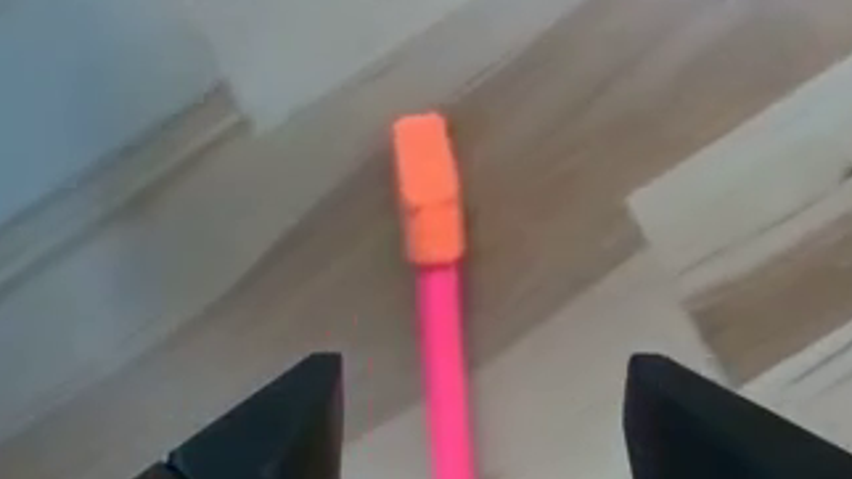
For the fingertips to be even with the pink pencil near (443, 427), the arm must advance 3.7 cm.
To line the gripper up with the pink pencil near (443, 427), it needs to move 0.6 cm left.
In the end effector frame, the vertical misalignment between the approach axis and the pink pencil near (443, 427) is 2.7 cm down.
